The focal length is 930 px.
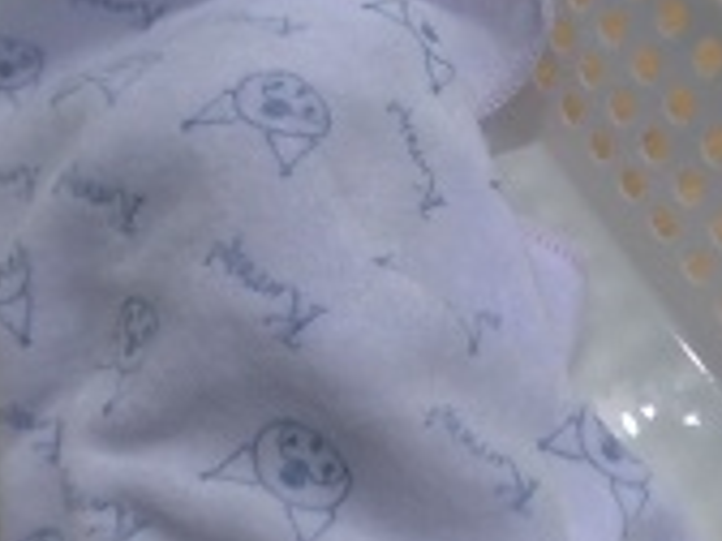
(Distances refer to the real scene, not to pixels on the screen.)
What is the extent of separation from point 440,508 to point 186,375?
54 mm

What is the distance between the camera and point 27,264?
211 mm

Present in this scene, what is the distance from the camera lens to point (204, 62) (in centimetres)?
20.9

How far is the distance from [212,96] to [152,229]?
3.1 centimetres

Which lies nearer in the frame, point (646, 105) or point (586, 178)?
point (646, 105)

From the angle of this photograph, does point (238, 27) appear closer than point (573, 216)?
Yes

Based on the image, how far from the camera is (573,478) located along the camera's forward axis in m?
0.196

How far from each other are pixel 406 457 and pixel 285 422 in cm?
2.4

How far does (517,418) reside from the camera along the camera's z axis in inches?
7.62

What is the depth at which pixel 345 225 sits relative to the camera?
0.189 m

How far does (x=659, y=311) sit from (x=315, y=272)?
13.1cm

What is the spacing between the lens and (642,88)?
258mm

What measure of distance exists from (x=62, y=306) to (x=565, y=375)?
0.115 m

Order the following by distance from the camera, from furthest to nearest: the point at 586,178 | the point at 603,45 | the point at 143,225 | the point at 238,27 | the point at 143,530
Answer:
1. the point at 586,178
2. the point at 603,45
3. the point at 238,27
4. the point at 143,225
5. the point at 143,530

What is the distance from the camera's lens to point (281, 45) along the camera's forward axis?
21.2 centimetres

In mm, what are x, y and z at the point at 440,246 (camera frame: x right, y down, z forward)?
(17, -5, 213)

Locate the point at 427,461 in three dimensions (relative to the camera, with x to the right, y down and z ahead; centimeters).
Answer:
(1.2, 3.6, 17.3)

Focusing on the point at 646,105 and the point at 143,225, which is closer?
the point at 143,225

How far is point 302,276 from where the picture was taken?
7.05 inches

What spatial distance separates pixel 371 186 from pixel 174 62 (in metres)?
0.055

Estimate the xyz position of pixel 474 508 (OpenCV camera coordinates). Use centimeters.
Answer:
(2.1, 4.4, 17.2)

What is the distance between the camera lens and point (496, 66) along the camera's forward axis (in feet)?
0.974

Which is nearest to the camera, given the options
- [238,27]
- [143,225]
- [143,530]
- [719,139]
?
[143,530]
